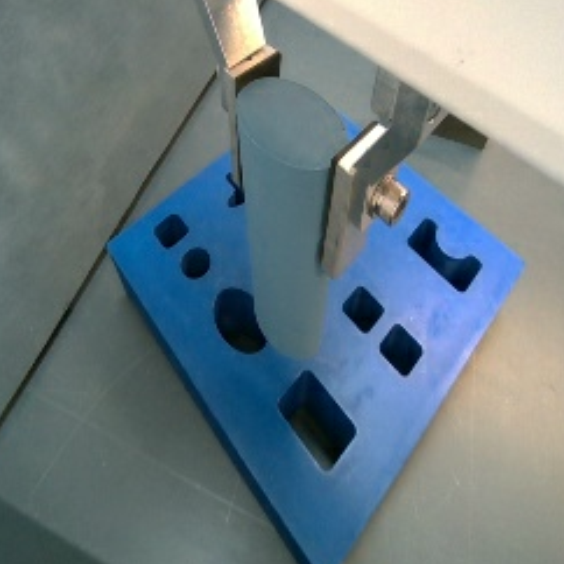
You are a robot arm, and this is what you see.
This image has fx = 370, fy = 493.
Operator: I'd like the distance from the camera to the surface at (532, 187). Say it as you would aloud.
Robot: fifteen inches
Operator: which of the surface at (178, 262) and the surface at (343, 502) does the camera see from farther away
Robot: the surface at (178, 262)
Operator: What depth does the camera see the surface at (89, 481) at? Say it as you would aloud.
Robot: ten inches
